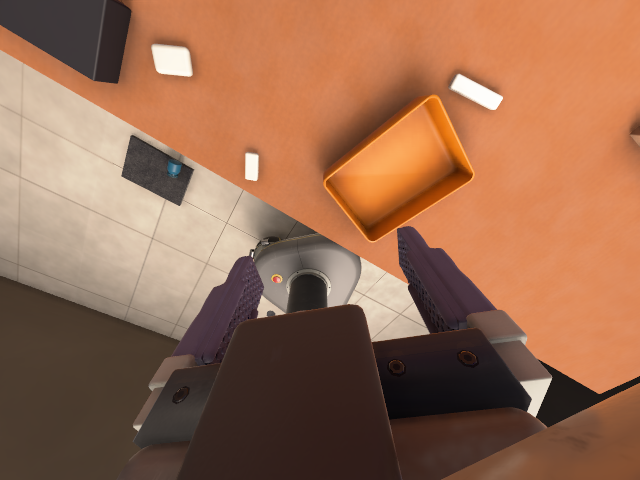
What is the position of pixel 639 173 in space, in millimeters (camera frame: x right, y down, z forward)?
(462, -96, 340)

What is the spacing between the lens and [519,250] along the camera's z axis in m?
0.404

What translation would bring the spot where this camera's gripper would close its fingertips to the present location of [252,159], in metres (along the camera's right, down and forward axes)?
(-0.097, -0.123, 0.165)

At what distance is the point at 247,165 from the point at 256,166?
0.040ft

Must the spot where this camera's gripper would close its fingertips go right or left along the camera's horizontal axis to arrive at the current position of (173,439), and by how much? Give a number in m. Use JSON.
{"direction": "left", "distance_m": 0.040}

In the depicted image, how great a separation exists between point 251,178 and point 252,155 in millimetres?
32

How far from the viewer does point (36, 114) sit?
0.940 meters

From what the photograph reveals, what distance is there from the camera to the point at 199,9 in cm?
25.5

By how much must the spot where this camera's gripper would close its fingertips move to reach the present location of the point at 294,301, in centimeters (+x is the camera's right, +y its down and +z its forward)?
(-9.8, 21.3, 70.5)

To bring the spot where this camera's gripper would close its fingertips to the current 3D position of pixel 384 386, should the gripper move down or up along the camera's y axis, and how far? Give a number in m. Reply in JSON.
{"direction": "down", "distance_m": 0.023}

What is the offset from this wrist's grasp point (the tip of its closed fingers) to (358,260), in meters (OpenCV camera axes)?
(0.157, 0.072, 0.822)

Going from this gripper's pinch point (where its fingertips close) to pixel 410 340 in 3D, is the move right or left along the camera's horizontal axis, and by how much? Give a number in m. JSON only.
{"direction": "right", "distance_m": 0.022}

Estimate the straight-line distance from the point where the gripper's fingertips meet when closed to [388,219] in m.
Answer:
0.231

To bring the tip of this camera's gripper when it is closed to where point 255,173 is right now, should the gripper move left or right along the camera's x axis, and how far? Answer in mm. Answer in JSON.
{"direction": "left", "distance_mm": 95}

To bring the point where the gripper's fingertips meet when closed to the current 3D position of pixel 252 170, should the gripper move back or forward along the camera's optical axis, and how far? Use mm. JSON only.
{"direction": "forward", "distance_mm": 172}

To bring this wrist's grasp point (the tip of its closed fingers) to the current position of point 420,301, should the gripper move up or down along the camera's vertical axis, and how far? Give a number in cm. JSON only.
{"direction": "down", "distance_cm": 1.8}

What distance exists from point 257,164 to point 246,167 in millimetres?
16

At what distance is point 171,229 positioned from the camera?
3.907ft

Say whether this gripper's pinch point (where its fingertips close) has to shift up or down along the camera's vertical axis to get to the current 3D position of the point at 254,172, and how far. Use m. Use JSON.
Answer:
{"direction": "up", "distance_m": 0.108}

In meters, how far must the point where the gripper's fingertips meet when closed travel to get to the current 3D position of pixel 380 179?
0.226
